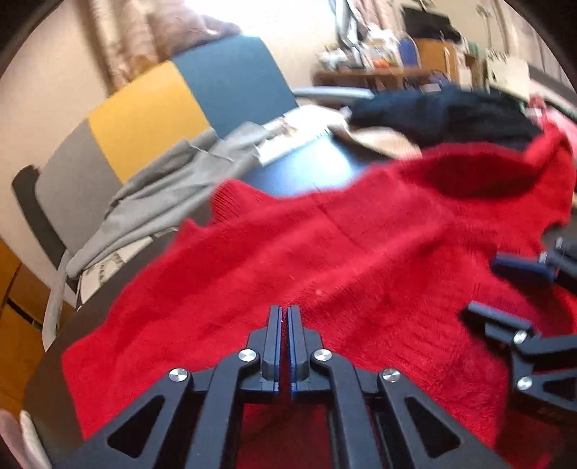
Note to self: check how much farther the spot at (362, 191) is from the camera than the spot at (459, 320).
8.1 cm.
Note to self: check how much farther the spot at (139, 290) is from the camera than the spot at (461, 302).
6.8 cm.
Note to self: check how much farther the spot at (336, 98) is from the camera than the spot at (406, 333).
52.4 cm.
Range to the spot at (114, 255)?
50.4 cm.
What's the straight distance from the spot at (461, 302) over to the spot at (114, 255)?
72.3 cm.
What is the true 3D distance from the spot at (459, 320) to the spot at (336, 98)?
79.3 cm.
How far apart, point to point, are the spot at (139, 290) and the spot at (406, 333)?
22.3 cm.
